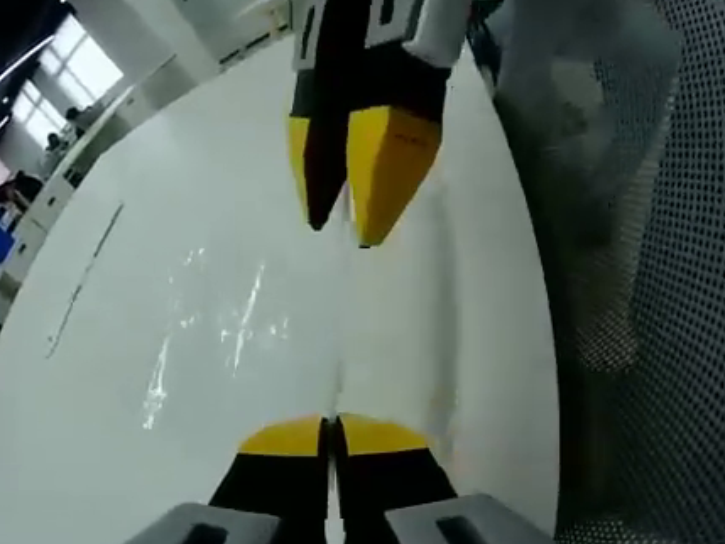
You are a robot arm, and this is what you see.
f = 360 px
**Camera-wise, point (401, 289) or point (404, 2), which is closer?**
point (404, 2)

**More than 200 mm between the camera and point (227, 311)?**
yes

**Point (92, 424) and point (431, 298): which one is nearer to the camera?**
point (431, 298)

**Point (136, 14) closer than 6000 mm to the lens?**
yes

**Find the distance between point (545, 490) and the camera. Roughly is fine.**
119 mm

